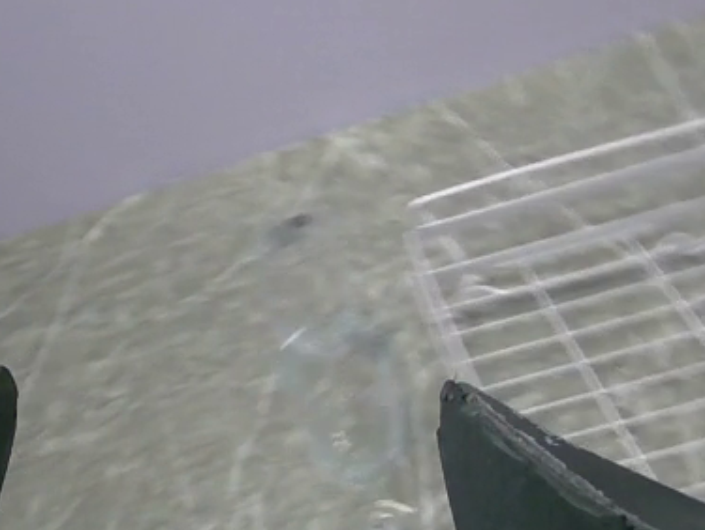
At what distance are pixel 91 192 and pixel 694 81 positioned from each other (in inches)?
25.29

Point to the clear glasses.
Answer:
(343, 395)

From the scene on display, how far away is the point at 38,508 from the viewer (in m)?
0.554

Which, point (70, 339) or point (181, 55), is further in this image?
point (181, 55)

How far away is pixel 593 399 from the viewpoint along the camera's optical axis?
0.564 m

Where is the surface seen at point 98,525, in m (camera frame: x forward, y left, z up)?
(0.538, 0.195, -0.201)

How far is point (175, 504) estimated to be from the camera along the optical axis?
0.543 m

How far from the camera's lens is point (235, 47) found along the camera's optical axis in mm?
742

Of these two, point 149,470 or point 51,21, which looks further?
point 51,21

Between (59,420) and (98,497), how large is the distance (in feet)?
0.302

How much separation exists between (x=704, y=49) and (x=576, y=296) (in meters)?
0.370

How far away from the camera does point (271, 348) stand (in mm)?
636

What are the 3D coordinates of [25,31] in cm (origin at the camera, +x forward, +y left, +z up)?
(66.4, 30.5, 22.0)

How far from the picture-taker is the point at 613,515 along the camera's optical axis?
0.083 m

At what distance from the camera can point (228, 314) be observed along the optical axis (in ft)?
2.194

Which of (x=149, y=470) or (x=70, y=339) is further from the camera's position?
(x=70, y=339)

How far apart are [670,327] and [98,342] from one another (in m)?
0.486

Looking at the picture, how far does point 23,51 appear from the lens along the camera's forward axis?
0.677 meters
